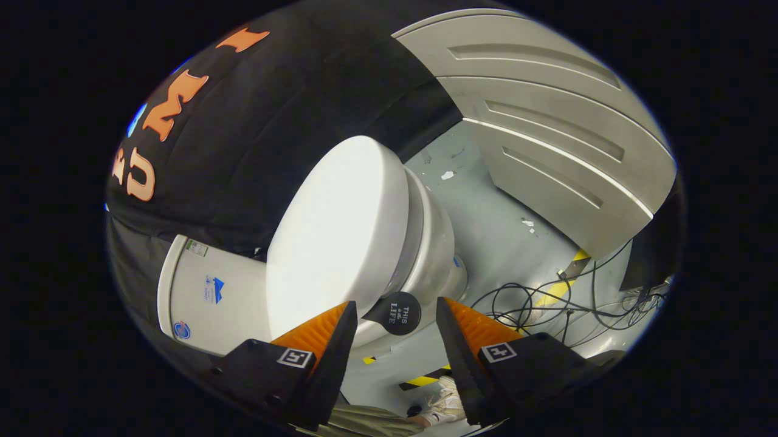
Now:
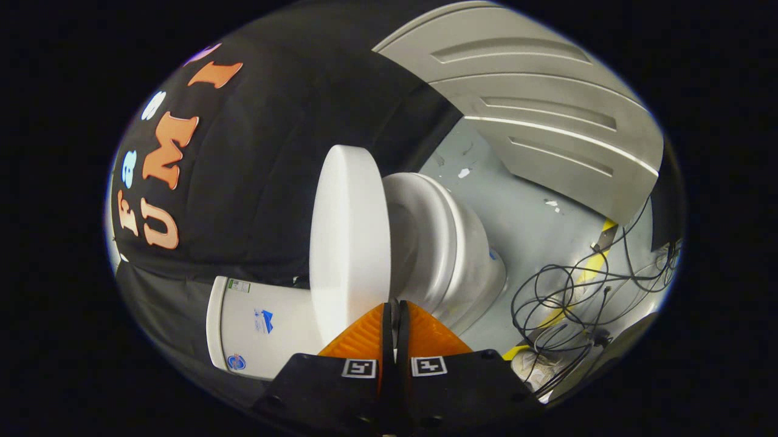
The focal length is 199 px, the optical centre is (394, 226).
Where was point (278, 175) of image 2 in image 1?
[263, 142]
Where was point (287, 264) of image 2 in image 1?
[252, 233]
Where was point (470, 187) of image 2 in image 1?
[449, 191]
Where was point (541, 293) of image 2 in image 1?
[498, 308]
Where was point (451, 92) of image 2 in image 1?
[456, 90]
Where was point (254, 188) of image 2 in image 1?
[237, 152]
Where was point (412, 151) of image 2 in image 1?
[402, 144]
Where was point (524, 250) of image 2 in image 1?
[488, 263]
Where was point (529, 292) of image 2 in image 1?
[486, 305]
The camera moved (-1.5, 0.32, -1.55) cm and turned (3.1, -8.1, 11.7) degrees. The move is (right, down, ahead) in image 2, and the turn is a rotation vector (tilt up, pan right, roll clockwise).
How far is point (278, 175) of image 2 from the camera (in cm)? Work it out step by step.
Match in image 1: (263, 142)
Lens distortion: too large to triangulate
Depth by eye ≈ 76.2 cm
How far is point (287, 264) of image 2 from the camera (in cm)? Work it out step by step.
Match in image 1: (252, 233)
Lens distortion: too large to triangulate
Depth by eye ≈ 110.5 cm
